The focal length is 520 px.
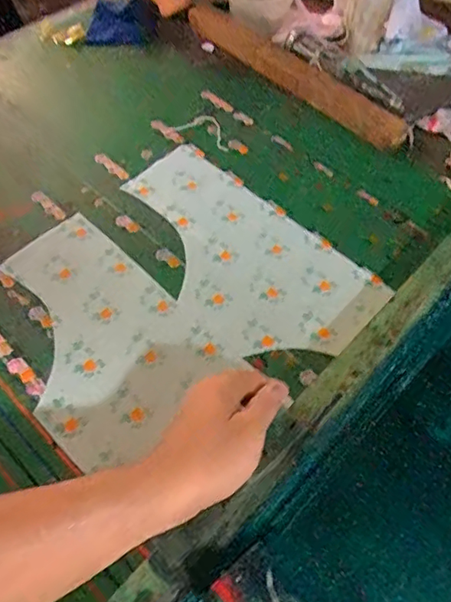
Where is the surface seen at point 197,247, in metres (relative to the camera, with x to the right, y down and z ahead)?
(-0.035, -0.067, 0.653)

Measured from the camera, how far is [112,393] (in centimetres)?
54.7

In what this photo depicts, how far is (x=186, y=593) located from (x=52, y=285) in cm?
36.9

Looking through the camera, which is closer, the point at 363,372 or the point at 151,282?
the point at 363,372

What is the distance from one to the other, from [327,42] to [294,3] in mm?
111

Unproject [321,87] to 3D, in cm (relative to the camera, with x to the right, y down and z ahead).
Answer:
(15.2, -34.0, 80.8)

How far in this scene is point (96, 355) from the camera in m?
0.570

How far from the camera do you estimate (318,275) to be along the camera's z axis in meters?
0.623

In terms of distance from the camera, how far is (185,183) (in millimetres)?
707

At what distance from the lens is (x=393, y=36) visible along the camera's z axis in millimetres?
802

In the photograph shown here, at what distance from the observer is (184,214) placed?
685 millimetres

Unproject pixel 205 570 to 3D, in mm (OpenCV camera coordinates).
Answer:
(-15, 209, 416)

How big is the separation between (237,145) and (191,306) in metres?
0.280

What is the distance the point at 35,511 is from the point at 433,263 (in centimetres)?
45.7

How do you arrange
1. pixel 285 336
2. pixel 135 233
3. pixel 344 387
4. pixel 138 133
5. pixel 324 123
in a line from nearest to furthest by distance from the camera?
pixel 344 387 < pixel 285 336 < pixel 135 233 < pixel 324 123 < pixel 138 133

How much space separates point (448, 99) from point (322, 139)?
0.699 ft

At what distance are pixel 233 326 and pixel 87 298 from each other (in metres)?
0.171

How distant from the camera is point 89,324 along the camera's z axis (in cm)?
59.0

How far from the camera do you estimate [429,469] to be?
0.517 meters

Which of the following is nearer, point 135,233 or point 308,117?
point 135,233

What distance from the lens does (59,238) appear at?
659mm

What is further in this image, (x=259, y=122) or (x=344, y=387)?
(x=259, y=122)

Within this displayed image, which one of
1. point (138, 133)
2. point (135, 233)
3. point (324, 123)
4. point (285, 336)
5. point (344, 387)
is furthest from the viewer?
point (138, 133)
